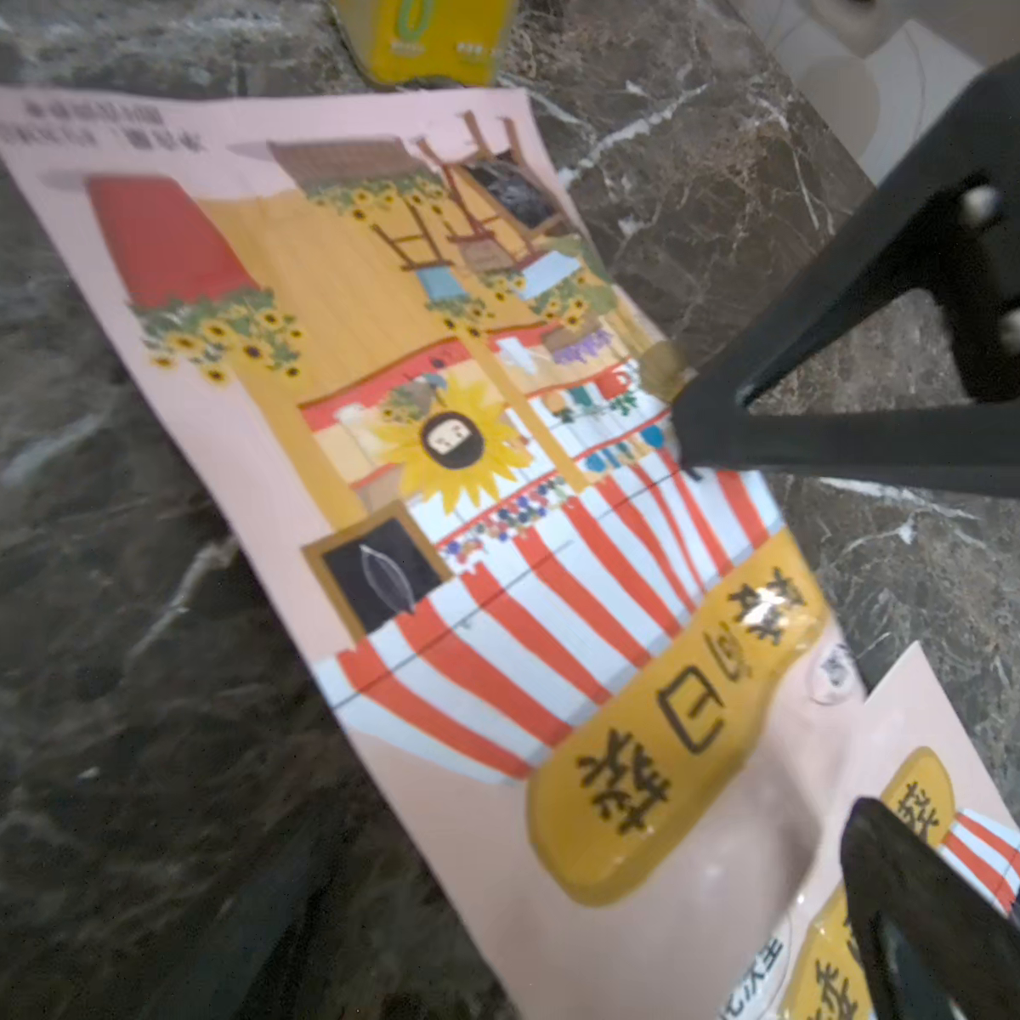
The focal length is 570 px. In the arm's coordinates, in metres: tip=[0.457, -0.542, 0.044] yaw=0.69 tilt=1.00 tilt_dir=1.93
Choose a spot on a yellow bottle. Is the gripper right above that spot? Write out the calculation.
Yellow bottle: at (414, 40)
Spot straight below the gripper: (543, 829)
Error right in the image ≈ -0.050 m
Error up in the image ≈ 0.178 m
Image right, in the arm's axes = (cos(yaw), sin(yaw)) = (cos(0.69), sin(0.69)) = (0.771, 0.637)
Image up, in the arm's axes = (-sin(yaw), cos(yaw)) = (-0.637, 0.771)
Move = error right * image right + error up * image up = -0.050 * (0.771, 0.637) + 0.178 * (-0.637, 0.771) = (-0.152, 0.105) m
Target = tip + move = (0.457, -0.542) + (-0.152, 0.105) = (0.305, -0.437) m
Length of the move = sqrt((-0.152)^2 + 0.105^2) = 0.185 m
Lined up (within 0.02 m)? 0.185 >= 0.02, so no
